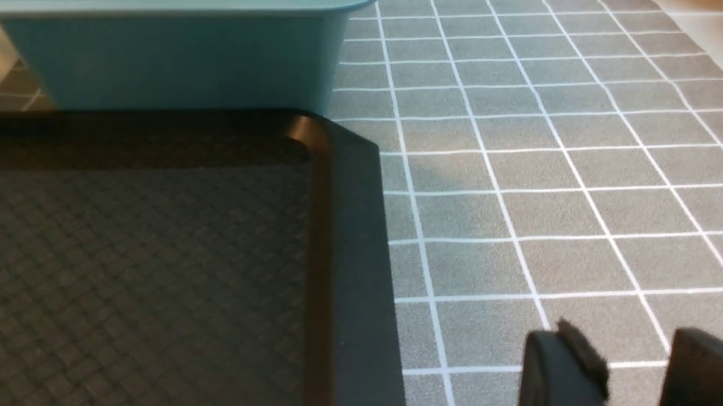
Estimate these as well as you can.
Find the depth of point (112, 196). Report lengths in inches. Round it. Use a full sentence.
The depth of point (112, 196) is 15 in.
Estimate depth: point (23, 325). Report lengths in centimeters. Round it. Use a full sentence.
From the lens, point (23, 325) is about 31 cm away.
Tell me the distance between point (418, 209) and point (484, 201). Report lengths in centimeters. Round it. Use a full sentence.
Point (418, 209) and point (484, 201) sit about 4 cm from each other.
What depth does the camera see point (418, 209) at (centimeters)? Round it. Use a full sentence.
From where the picture was taken, point (418, 209) is about 38 cm away.
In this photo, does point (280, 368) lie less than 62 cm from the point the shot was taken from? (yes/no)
Yes.
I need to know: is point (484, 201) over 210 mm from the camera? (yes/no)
Yes.
